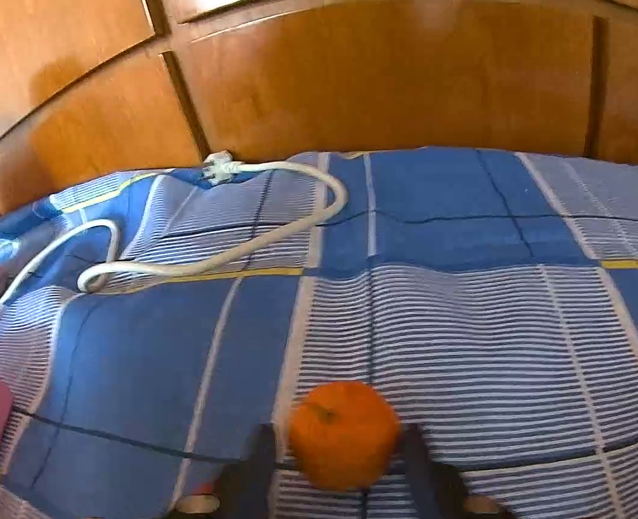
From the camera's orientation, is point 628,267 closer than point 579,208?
Yes

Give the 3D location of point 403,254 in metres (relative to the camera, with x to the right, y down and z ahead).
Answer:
(0.047, -0.004, 0.203)

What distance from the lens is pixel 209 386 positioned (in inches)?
6.36

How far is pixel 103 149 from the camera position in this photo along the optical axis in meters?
0.359

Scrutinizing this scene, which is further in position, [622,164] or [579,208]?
[622,164]

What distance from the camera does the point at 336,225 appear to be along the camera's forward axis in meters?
0.237

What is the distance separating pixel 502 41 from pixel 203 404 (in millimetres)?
350

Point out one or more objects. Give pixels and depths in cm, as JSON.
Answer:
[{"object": "small stem", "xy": [324, 413], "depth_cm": 10.7}]

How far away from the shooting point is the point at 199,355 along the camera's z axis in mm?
175

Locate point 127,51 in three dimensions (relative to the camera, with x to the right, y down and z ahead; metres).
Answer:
(-0.188, -0.217, 0.294)

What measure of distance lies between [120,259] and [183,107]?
160 millimetres

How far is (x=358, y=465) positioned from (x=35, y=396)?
215mm

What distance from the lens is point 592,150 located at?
0.294 m

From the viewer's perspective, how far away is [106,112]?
0.332 meters

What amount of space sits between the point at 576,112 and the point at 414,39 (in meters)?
0.168

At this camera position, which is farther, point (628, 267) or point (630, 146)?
point (630, 146)

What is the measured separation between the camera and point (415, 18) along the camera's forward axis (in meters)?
0.260

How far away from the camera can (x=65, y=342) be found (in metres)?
0.202
